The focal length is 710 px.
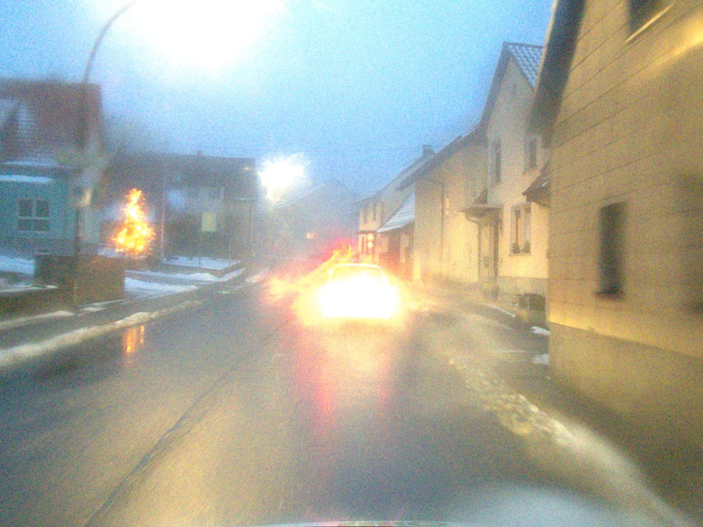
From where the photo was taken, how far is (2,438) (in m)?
6.11

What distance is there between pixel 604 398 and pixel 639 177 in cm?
227

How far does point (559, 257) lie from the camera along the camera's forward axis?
882cm

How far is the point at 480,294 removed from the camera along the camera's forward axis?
89.2ft

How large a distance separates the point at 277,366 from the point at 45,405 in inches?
137

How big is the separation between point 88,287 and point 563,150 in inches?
570

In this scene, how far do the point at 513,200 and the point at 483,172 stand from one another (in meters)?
4.42

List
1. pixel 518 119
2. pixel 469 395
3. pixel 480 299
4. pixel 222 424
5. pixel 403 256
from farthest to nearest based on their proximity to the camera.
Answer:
1. pixel 403 256
2. pixel 480 299
3. pixel 518 119
4. pixel 469 395
5. pixel 222 424

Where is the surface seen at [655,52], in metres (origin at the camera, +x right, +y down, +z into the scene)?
(2.66, -1.77, 6.20)

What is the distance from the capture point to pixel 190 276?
37975 millimetres

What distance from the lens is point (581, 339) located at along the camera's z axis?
8031 mm

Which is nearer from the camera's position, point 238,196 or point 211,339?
point 211,339

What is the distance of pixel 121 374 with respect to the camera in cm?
915

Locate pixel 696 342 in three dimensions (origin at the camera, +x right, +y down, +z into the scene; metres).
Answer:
(2.63, 0.57, 5.40)

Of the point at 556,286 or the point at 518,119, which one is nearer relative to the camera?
the point at 556,286

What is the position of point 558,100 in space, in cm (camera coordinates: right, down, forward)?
(258, -194, 882)

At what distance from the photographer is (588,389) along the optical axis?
7.81 metres

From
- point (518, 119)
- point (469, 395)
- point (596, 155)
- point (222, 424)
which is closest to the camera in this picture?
point (222, 424)

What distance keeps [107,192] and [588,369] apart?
12866mm

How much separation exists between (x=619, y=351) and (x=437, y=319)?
12.3 m

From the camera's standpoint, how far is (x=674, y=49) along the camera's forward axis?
19.0ft

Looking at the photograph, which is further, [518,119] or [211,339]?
[518,119]

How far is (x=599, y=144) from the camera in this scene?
7428mm
